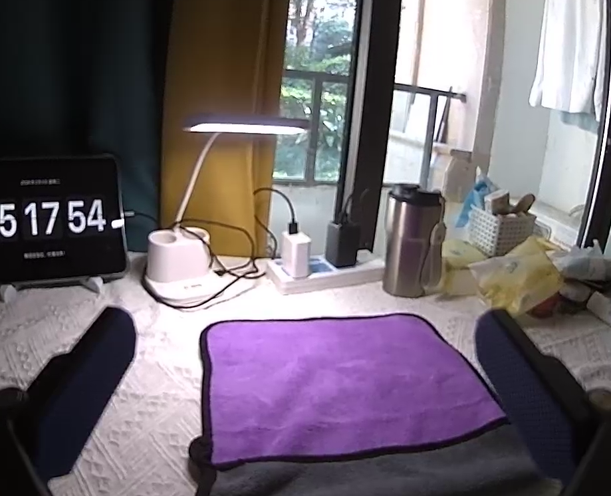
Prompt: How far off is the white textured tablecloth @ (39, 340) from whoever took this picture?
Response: 38 cm.

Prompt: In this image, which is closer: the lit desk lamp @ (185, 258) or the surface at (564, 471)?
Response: The surface at (564, 471).

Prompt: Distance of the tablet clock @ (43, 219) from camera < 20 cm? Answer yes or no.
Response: No.

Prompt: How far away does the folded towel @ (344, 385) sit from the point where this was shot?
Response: 40 cm.

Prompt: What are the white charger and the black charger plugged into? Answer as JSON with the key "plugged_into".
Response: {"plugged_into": "power strip"}

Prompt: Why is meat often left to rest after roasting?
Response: So it keeps more of its juices

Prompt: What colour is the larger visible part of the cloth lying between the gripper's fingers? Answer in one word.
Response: Purple

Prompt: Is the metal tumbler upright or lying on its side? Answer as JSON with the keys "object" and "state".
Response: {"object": "metal tumbler", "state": "upright"}

